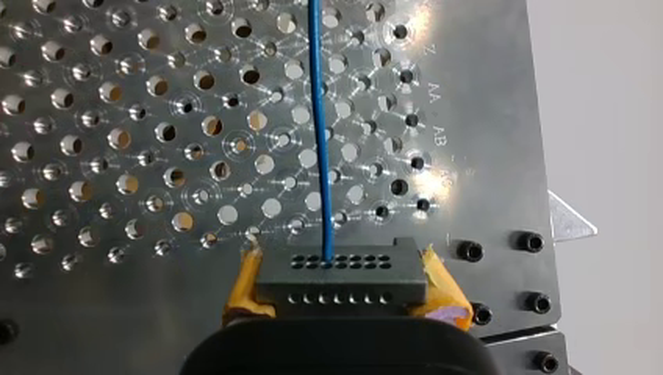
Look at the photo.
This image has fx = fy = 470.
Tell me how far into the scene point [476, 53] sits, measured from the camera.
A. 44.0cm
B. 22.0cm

B

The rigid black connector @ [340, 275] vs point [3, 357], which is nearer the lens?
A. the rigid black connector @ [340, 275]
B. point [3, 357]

A

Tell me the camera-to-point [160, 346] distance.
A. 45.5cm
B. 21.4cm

B

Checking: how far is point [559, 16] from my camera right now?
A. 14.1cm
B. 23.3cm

B

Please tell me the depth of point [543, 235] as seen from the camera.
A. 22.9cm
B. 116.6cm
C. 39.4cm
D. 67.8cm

A

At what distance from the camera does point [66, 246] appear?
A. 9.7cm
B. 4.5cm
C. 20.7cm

C

